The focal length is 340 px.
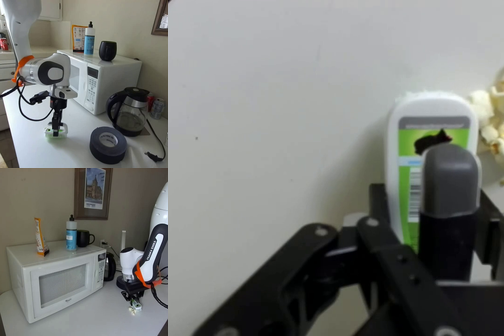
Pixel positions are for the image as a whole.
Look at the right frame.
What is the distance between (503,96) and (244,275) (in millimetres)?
205

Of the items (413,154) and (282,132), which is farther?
(282,132)

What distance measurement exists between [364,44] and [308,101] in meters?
0.044

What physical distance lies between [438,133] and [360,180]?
0.198 feet

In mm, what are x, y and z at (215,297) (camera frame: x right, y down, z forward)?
(-92, 99, 269)

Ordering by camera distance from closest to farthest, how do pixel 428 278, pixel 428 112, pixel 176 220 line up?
pixel 428 278 < pixel 428 112 < pixel 176 220

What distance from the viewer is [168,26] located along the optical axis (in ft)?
0.684

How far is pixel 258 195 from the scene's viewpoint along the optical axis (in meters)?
0.225

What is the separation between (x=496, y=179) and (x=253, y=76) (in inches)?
5.70

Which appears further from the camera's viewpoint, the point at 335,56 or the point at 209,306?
the point at 209,306

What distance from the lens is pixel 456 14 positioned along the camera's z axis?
155 millimetres

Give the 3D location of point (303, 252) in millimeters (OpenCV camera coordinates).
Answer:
(-10, 26, 108)

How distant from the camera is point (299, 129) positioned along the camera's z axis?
200 mm

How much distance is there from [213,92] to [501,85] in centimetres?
16.1

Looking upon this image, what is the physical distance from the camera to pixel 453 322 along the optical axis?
0.071m

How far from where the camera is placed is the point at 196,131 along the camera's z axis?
22.5cm

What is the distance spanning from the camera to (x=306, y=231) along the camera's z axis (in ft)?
0.393

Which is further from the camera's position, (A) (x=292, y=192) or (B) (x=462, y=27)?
(A) (x=292, y=192)

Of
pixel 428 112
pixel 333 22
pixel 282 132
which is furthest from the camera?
pixel 282 132

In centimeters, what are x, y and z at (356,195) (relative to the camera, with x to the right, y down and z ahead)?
(1.2, 1.6, 20.1)

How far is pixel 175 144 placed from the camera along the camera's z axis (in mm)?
234

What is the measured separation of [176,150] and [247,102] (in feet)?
0.219

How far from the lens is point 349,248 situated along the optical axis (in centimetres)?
11.8
